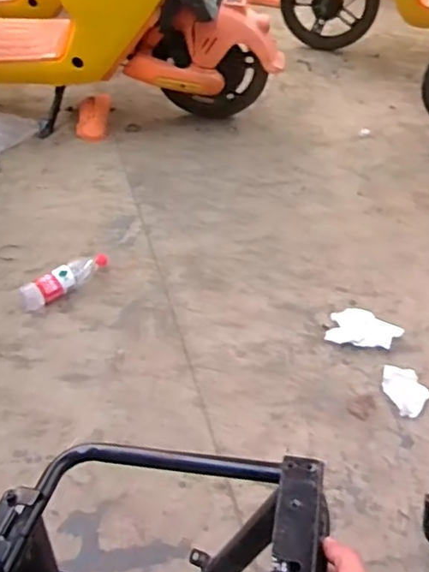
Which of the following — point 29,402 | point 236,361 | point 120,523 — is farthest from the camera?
point 236,361

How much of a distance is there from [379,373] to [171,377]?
1.341 ft

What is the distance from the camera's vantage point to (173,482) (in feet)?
3.25

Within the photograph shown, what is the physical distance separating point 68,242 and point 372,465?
0.83 metres

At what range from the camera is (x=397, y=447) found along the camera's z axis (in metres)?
1.08

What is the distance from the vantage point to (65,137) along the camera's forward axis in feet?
5.75

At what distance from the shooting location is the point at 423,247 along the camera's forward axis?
1.46m

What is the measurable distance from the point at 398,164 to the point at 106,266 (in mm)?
924

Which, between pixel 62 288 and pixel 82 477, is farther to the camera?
pixel 62 288

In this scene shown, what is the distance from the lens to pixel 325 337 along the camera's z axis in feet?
4.07

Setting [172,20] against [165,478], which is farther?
[172,20]

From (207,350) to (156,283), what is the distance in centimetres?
22.8

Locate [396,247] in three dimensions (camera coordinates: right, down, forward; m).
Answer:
(0.440, -0.096, 1.461)

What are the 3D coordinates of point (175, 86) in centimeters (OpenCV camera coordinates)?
(-11.7, -58.7, 170.8)

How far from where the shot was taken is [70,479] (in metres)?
1.00

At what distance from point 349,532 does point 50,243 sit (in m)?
0.89

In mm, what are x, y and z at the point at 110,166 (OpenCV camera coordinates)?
(-298, -343, 1661)

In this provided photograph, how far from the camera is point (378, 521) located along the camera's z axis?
0.99 meters

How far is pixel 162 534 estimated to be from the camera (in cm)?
93.4

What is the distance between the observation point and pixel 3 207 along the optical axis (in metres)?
1.49

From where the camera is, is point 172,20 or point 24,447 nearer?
point 24,447

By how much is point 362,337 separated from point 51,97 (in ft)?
3.94

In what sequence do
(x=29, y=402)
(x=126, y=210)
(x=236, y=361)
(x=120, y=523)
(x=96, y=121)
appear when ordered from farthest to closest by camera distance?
1. (x=96, y=121)
2. (x=126, y=210)
3. (x=236, y=361)
4. (x=29, y=402)
5. (x=120, y=523)
